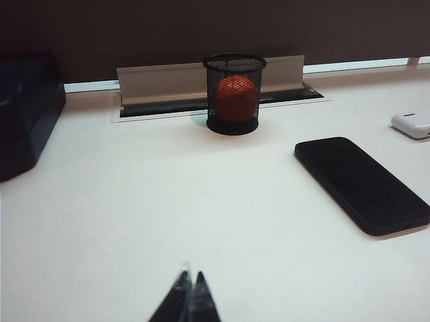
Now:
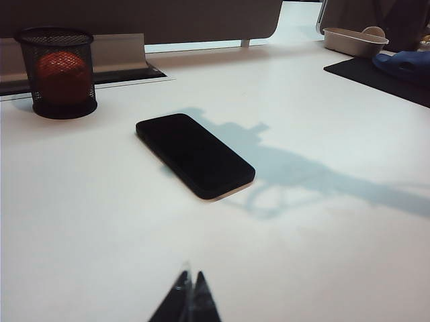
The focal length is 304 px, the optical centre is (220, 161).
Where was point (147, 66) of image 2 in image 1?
[303, 86]
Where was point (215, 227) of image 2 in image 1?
[384, 270]
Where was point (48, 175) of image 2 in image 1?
[219, 185]
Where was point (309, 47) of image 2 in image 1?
out of view
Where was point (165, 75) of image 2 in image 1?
[322, 96]
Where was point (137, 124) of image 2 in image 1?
[297, 145]
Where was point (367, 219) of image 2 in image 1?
out of view
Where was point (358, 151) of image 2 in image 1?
out of view
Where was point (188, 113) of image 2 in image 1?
[349, 136]
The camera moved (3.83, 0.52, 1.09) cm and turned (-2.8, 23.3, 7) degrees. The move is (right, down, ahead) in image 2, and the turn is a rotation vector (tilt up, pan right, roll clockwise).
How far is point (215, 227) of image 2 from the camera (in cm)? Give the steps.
In image 1: (384, 270)
Lens distortion: small
Corrected for the turn = (384, 270) rotated by (2.8, -23.3, -7) degrees = (255, 230)
Parallax in x = 255 - 215 = 40 px
Pixels from centre = 255 - 220 = 35 px
Depth = (focal length * move right - pixels from centre * move ahead) / parallax = (304 * 3.83 - 35 * 1.09) / 40 = (1164.32 - 38.15) / 40 = 1126.17 / 40 = 28.2 cm
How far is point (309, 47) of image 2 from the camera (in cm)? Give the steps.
In image 1: out of view, so can't triangulate
Depth ≈ 93.1 cm
